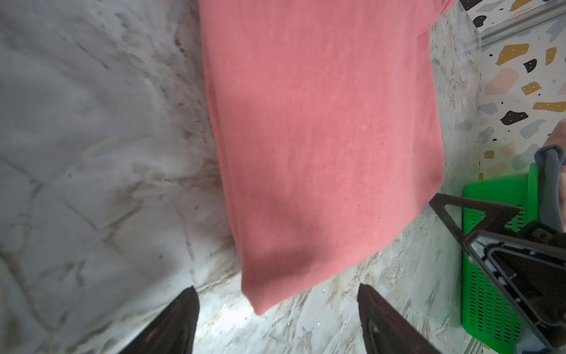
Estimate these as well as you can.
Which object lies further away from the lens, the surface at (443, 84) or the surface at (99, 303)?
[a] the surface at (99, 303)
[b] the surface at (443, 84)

[b] the surface at (443, 84)

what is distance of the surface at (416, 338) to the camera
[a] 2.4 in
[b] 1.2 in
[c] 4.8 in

[a] 2.4 in

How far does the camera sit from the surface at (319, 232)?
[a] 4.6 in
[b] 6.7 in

[a] 4.6 in

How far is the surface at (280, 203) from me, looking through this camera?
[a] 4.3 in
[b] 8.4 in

[a] 4.3 in

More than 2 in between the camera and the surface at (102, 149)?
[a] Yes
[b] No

[a] Yes

